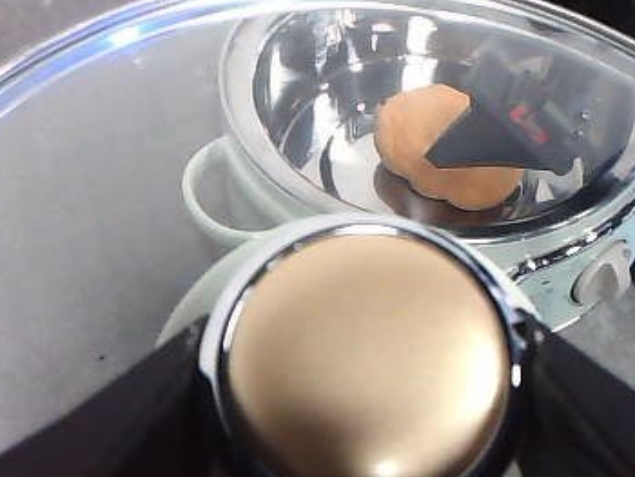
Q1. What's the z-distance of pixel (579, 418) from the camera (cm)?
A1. 9.5 cm or so.

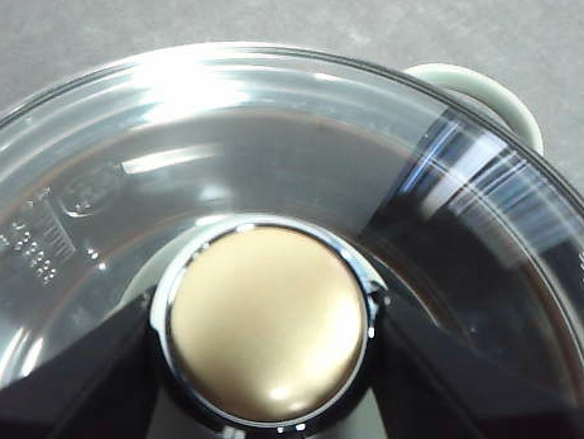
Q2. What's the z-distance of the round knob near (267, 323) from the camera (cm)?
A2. 10.7 cm or so.

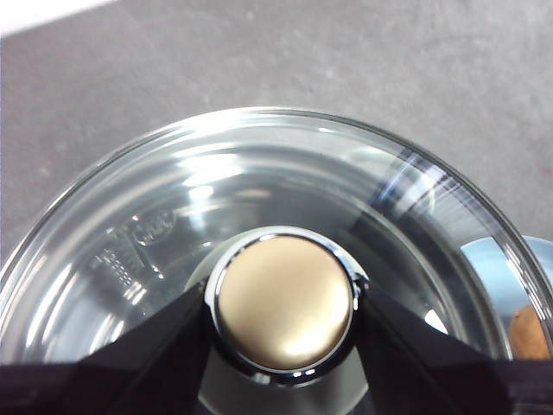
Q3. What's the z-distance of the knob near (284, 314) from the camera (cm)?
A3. 10.3 cm or so.

